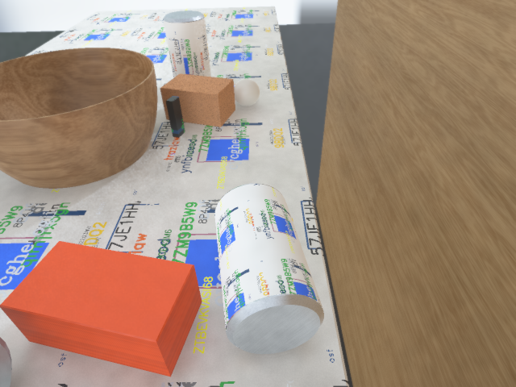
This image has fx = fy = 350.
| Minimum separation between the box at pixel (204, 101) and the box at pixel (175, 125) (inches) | 1.1 |
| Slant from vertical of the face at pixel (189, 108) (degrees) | 0 |
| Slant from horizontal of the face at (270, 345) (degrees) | 90 |
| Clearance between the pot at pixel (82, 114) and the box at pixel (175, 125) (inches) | 0.4 |
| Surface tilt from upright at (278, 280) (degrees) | 83 |
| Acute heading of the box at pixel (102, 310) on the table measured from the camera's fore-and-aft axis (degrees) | 75 |
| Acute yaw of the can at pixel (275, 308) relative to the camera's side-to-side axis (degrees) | 81 |
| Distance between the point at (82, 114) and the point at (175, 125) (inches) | 5.9 |
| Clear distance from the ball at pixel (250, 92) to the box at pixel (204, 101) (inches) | 0.2 |
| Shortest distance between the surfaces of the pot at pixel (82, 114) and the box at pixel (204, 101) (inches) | 0.7 |
